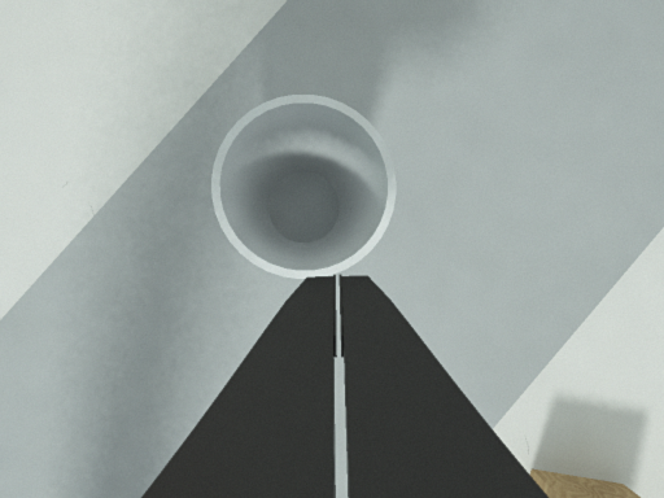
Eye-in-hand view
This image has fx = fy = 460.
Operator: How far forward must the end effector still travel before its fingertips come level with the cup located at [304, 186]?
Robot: 13.6 centimeters
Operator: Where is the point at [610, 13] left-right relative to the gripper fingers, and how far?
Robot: right by 16.5 centimeters
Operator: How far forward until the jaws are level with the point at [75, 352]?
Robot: 8.5 centimeters
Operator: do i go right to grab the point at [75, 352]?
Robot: no
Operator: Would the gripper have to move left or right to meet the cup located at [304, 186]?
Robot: left
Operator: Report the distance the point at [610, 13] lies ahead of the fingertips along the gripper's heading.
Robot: 20.3 centimeters
